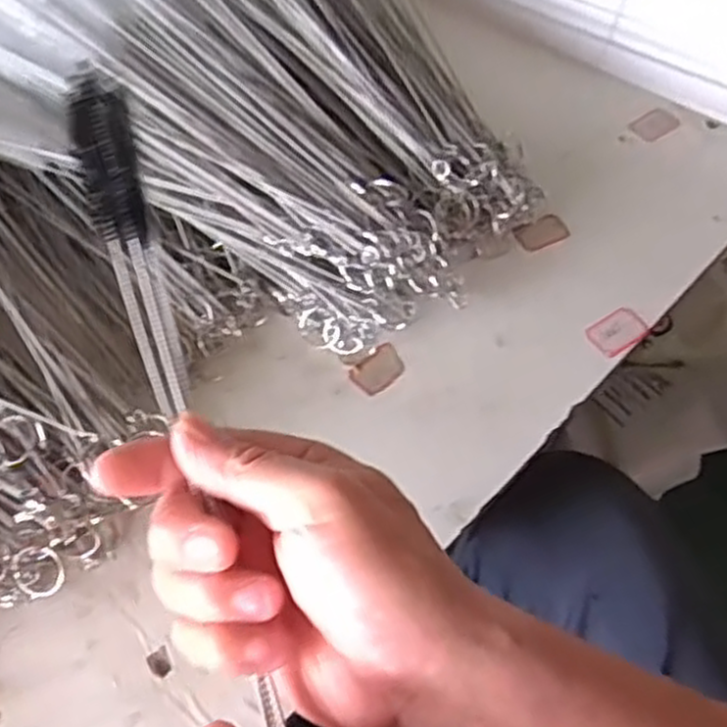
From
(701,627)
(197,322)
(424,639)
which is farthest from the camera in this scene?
(701,627)

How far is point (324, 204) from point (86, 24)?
17.8 cm

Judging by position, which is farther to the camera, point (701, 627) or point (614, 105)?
point (701, 627)

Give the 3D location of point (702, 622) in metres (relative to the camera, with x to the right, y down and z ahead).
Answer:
(0.561, 0.431, 1.316)

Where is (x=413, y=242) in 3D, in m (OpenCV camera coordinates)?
(0.029, -0.070, 0.466)

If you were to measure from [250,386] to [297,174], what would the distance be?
0.426ft

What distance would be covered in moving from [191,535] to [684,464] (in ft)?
3.029

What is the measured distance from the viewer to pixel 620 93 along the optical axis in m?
0.626

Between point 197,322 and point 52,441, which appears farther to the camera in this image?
point 197,322

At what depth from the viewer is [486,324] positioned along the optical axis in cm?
49.5

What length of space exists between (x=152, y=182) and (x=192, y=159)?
0.028m

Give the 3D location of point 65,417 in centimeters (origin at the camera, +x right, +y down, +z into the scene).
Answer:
(-15.2, 2.8, 39.1)

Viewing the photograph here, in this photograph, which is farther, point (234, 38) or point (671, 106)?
point (671, 106)

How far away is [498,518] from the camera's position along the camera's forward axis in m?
0.492

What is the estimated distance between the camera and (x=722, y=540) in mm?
1290

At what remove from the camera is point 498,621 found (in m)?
0.252

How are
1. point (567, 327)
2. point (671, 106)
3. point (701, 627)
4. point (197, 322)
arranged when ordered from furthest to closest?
1. point (701, 627)
2. point (671, 106)
3. point (567, 327)
4. point (197, 322)

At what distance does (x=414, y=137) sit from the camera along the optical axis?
50.1cm

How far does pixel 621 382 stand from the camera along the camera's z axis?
1.057 metres

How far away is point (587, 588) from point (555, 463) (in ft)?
0.267

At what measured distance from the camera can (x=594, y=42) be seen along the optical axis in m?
0.629

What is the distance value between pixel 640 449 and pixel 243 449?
0.883m

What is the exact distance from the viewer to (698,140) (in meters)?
0.600
